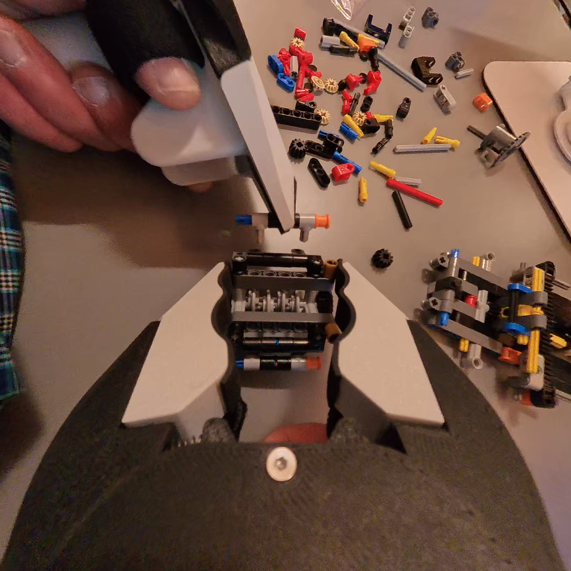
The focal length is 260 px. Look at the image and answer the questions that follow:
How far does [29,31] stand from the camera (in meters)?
0.11

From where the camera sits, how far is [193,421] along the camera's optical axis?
6.4 centimetres

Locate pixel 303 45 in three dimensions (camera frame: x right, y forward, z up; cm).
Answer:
(1.5, 21.8, 20.3)

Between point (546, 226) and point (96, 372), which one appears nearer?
point (96, 372)

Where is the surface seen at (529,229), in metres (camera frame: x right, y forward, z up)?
(0.208, 0.219, 0.047)

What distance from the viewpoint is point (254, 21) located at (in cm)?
21.8

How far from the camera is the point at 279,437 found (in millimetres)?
137

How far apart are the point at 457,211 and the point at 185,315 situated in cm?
22.2

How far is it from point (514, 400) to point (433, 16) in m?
0.36

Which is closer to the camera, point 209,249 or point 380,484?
point 380,484

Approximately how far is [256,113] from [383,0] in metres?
0.30

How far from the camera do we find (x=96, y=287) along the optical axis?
0.14 m

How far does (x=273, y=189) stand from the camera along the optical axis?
116 millimetres

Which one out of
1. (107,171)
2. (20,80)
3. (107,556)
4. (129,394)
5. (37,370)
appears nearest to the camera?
(107,556)

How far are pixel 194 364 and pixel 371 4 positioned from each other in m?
0.37

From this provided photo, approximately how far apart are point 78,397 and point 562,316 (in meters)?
0.31

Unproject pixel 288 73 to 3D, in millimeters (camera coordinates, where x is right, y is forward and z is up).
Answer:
(2, 202, 167)

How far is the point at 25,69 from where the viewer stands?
101 millimetres

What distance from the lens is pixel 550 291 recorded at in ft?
0.59

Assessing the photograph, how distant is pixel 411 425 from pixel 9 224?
0.20 meters

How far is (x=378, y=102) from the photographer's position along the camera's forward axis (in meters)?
0.22

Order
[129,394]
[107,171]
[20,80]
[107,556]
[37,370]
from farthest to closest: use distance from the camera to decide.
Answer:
[107,171] > [37,370] > [20,80] > [129,394] > [107,556]

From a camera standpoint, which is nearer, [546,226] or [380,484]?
[380,484]
